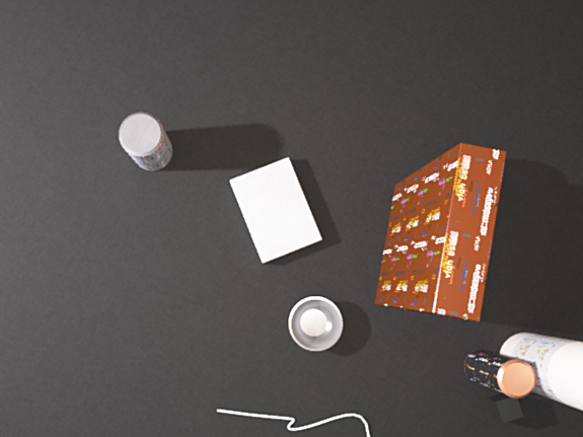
Does the box at x=275, y=210 or point x=580, y=386 sit farther from the camera?
Farther: the box at x=275, y=210
How much distance separates the camera from the can at x=500, y=373? Roughly is fine.
Somewhere near 87 centimeters.
Give me the depth of the bowl at x=315, y=323. Roughly is fine.
Somewhere near 98 centimeters.
Can you measure the can at x=500, y=373 to the bowl at x=315, y=323? Roughly is fine.
My estimate is 28 centimeters.
the depth at point x=283, y=417? Roughly is fine.
96 centimeters from the camera.
Give me the depth of point x=256, y=416. Roughly is fine.
96 centimeters, roughly.
